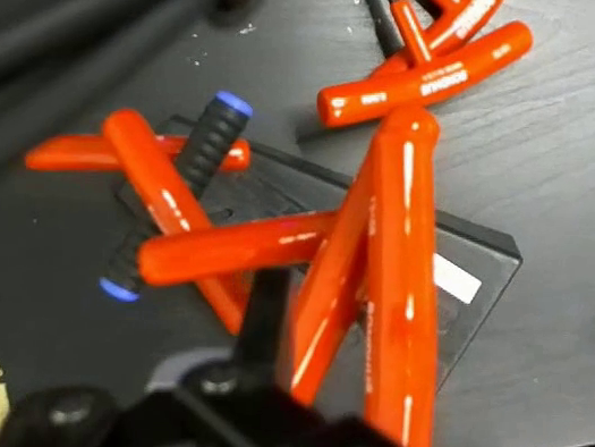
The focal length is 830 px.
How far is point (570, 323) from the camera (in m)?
0.483
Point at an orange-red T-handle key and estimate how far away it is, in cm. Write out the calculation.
Location: (400, 158)
Edge pixels: (366, 283), (433, 283)
Size in the image = 433 - 366 = 67 px
Real size ≈ 1.6 cm
Distance = focal length · real size / size in the image = 830 · 1.6 / 67 = 19.8 cm
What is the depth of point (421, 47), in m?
0.442
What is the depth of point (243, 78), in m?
0.458
